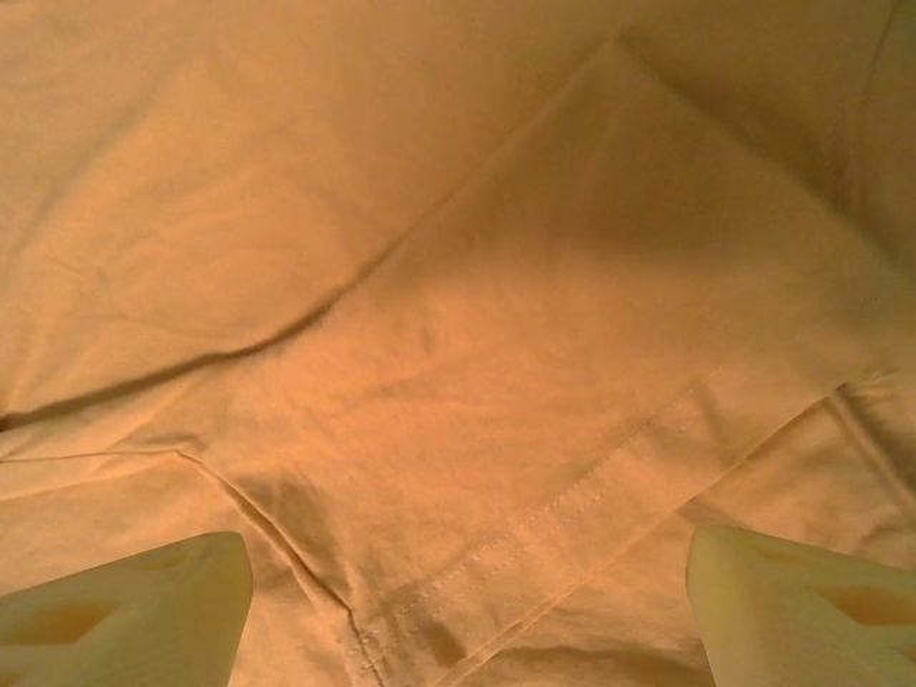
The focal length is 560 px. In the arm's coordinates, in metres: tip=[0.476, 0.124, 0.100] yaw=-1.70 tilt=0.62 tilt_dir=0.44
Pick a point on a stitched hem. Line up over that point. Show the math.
Stitched hem: at (573, 504)
Spot straight below the gripper: (563, 478)
Error right in the picture ≈ 0.003 m
Error up in the picture ≈ -0.008 m
Picture right, in the arm's axes = (cos(yaw), sin(yaw)) = (cos(-1.70), sin(-1.70)) = (-0.129, -0.992)
Picture up, in the arm's axes = (-sin(yaw), cos(yaw)) = (0.992, -0.129)
Move = error right × picture right + error up × picture up = 0.003 × (-0.129, -0.992) + (-0.008) × (0.992, -0.129) = (-0.008, -0.002) m
New position = tip + move = (0.476, 0.124) + (-0.008, -0.002) = (0.468, 0.122) m
Length of the move = √((-0.008)² + (-0.002)²) = 0.008 m
Already lined up (within 0.02 m)? 0.008 < 0.02, so yes
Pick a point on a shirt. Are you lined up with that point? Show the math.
Shirt: at (358, 244)
Spot straight below the gripper: (563, 478)
Error right in the picture ≈ -0.069 m
Error up in the picture ≈ 0.079 m
Picture right, in the arm's axes = (cos(yaw), sin(yaw)) = (cos(-1.70), sin(-1.70)) = (-0.129, -0.992)
Picture up, in the arm's axes = (-sin(yaw), cos(yaw)) = (0.992, -0.129)
Move = error right × picture right + error up × picture up = -0.069 × (-0.129, -0.992) + 0.079 × (0.992, -0.129) = (0.087, 0.058) m
New position = tip + move = (0.476, 0.124) + (0.087, 0.058) = (0.563, 0.182) m
Length of the move = √(0.087² + 0.058²) = 0.105 m
Lined up (within 0.02 m)? 0.105 ≥ 0.02, so no
